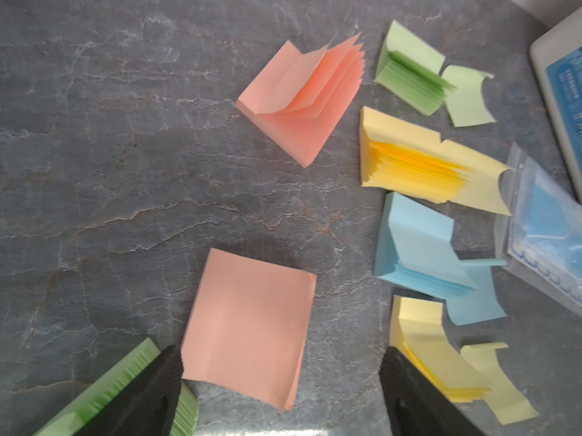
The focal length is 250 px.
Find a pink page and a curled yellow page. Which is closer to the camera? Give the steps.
Pink page: pixel (248, 322), depth ≈ 16.0 cm
Curled yellow page: pixel (510, 406), depth ≈ 23.3 cm
Comparison: 16.0 < 23.3
Answer: pink page
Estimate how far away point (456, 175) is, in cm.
23.6
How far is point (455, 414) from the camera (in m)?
0.063
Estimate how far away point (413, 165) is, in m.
0.218
